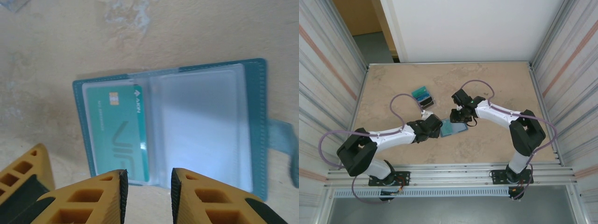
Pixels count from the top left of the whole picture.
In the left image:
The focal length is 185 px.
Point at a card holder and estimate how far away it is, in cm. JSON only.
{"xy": [258, 116], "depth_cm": 13.0}
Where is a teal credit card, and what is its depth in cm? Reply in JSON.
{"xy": [119, 135], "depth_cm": 16.3}
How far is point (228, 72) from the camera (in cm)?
12.9
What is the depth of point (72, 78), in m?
0.181
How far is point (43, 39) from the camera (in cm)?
18.4
